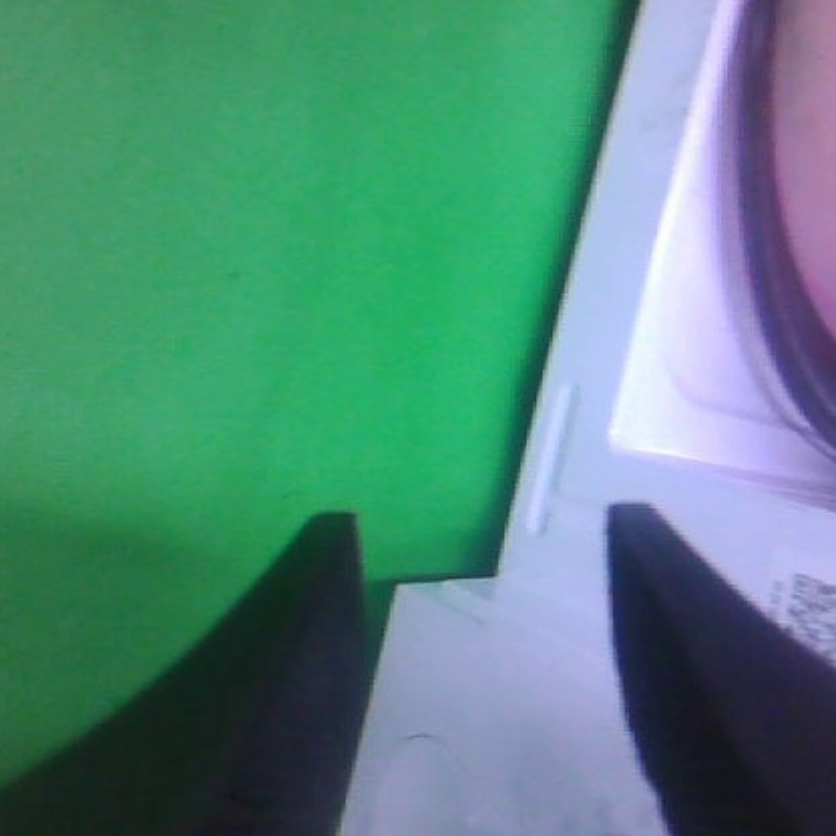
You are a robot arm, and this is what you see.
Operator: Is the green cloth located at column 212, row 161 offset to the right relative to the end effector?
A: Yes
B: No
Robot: B
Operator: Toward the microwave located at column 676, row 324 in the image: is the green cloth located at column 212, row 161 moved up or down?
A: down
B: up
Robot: A
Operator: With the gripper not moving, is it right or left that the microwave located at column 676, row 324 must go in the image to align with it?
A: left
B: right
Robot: A
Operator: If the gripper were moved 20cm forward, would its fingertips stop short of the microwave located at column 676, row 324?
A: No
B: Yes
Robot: A
